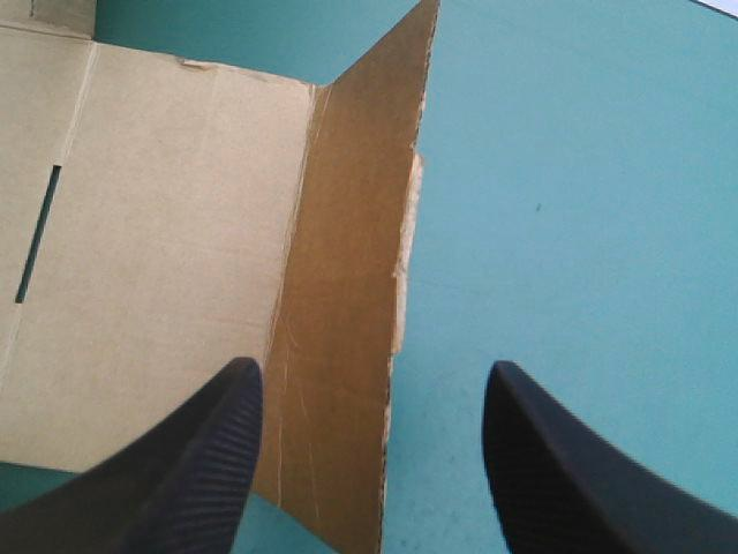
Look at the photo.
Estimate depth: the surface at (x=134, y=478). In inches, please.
Close to 2.9 inches.

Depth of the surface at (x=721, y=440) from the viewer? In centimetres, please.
Roughly 25.3 centimetres from the viewpoint.

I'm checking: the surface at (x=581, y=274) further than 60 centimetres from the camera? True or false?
False

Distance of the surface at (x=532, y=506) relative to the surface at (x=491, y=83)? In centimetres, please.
approx 22.4 centimetres

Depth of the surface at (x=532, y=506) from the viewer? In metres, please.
0.093 metres or so.

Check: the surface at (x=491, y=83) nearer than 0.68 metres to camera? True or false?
True

